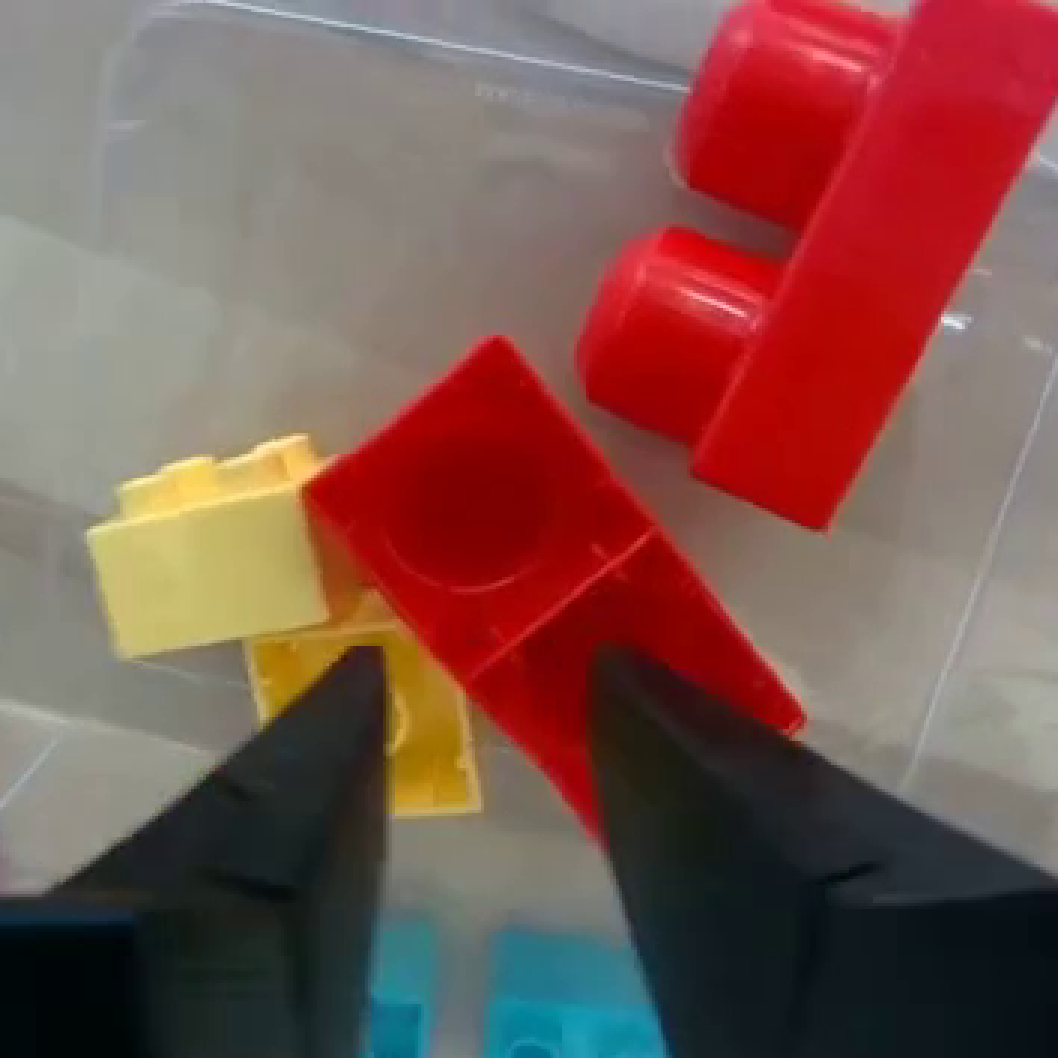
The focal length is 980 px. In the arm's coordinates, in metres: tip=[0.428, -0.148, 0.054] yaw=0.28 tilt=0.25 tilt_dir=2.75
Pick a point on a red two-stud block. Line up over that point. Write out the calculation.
Red two-stud block: pixel (488, 521)
Spot straight below the gripper: (517, 672)
Error right in the image ≈ -0.004 m
Error up in the image ≈ 0.018 m
Image right, in the arm's axes = (cos(yaw), sin(yaw)) = (cos(0.28), sin(0.28)) = (0.961, 0.276)
Image up, in the arm's axes = (-sin(yaw), cos(yaw)) = (-0.276, 0.961)
Move = error right × image right + error up × image up = -0.004 × (0.961, 0.276) + 0.018 × (-0.276, 0.961) = (-0.009, 0.016) m
Target = tip + move = (0.428, -0.148) + (-0.009, 0.016) = (0.419, -0.132) m
Length of the move = √((-0.009)² + 0.016²) = 0.018 m
Lined up to begin with (within 0.02 m)? 0.018 < 0.02, so yes
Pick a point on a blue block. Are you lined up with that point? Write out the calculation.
Blue block: pixel (569, 1014)
Spot straight below the gripper: (517, 672)
Error right in the image ≈ 0.008 m
Error up in the image ≈ -0.071 m
Image right, in the arm's axes = (cos(yaw), sin(yaw)) = (cos(0.28), sin(0.28)) = (0.961, 0.276)
Image up, in the arm's axes = (-sin(yaw), cos(yaw)) = (-0.276, 0.961)
Move = error right × image right + error up × image up = 0.008 × (0.961, 0.276) + (-0.071) × (-0.276, 0.961) = (0.027, -0.066) m
Target = tip + move = (0.428, -0.148) + (0.027, -0.066) = (0.455, -0.214) m
Length of the move = √(0.027² + (-0.066)²) = 0.071 m
Lined up (within 0.02 m)? 0.071 ≥ 0.02, so no
